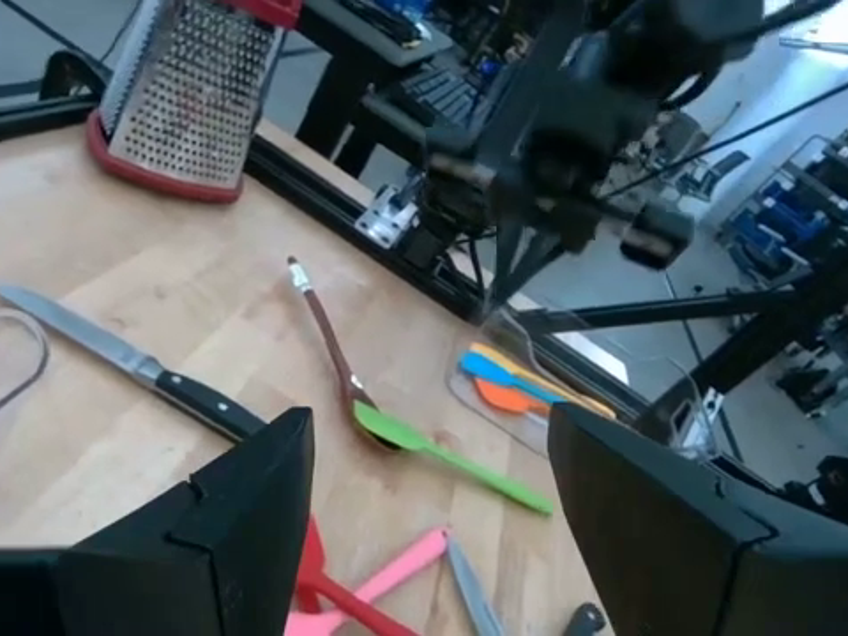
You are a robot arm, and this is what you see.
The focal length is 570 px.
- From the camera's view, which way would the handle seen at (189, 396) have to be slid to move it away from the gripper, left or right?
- left
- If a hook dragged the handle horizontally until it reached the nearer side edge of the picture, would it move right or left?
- left
